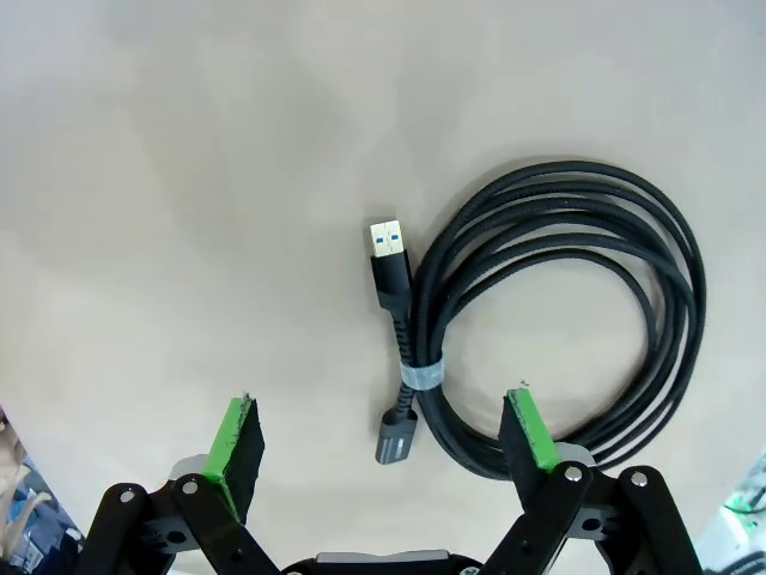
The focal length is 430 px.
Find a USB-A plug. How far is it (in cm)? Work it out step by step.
Position in the image: (385, 246)
Opposite edges: (381, 222), (401, 317)
Apparent size = √((401 - 381)² + (317 - 222)²) = 97 px
Real size ≈ 3.8 cm
Depth = focal length · real size / apparent size = 430 · 3.8 / 97 = 16.8 cm
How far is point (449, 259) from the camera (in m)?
0.17
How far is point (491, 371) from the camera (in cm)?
19.5
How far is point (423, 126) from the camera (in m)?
0.15
